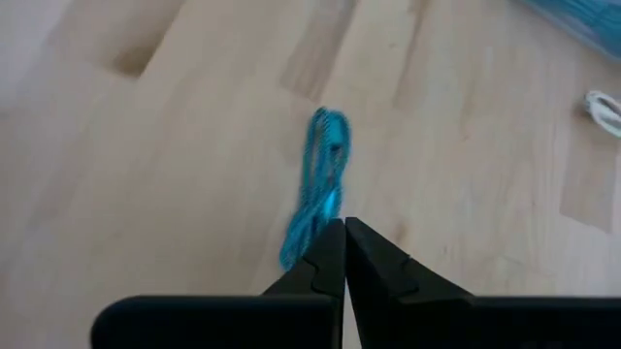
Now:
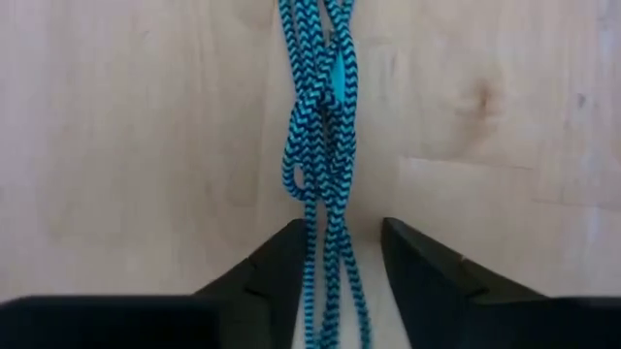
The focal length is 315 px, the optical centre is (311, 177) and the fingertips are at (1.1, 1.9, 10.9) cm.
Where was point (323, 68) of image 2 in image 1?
[323, 197]
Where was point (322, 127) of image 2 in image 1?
[311, 229]
